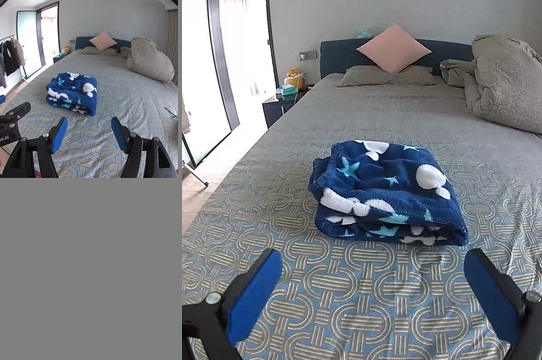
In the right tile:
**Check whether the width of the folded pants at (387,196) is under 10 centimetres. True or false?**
False

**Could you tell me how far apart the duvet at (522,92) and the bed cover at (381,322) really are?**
About 103 centimetres

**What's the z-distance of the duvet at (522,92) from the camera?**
About 76 centimetres

